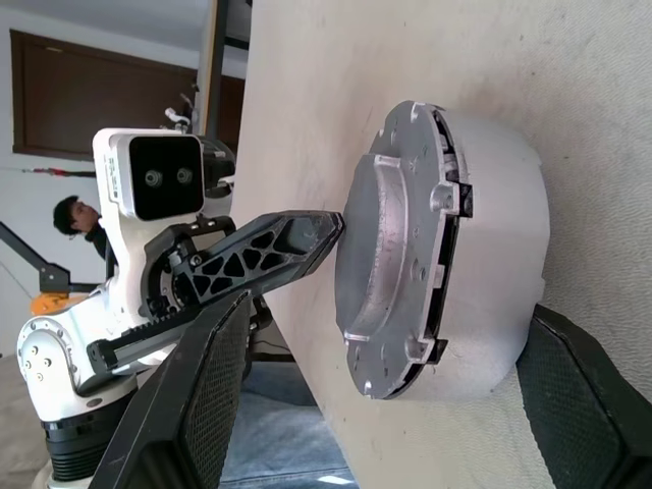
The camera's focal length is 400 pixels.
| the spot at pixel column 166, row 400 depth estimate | 6 cm |
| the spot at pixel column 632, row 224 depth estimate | 9 cm |
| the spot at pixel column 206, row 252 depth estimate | 17 cm |
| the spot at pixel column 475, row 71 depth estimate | 14 cm |
